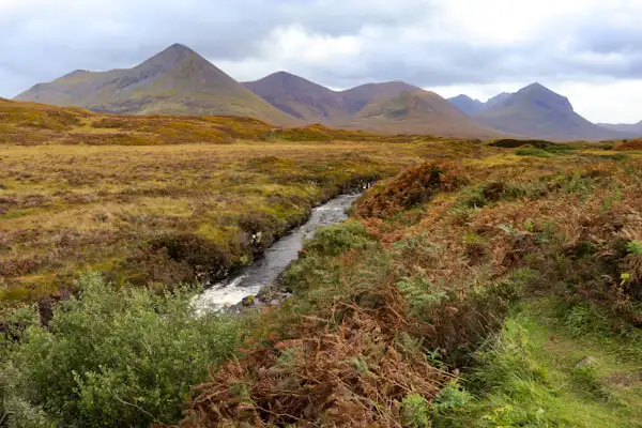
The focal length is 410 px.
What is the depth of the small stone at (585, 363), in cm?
552.7
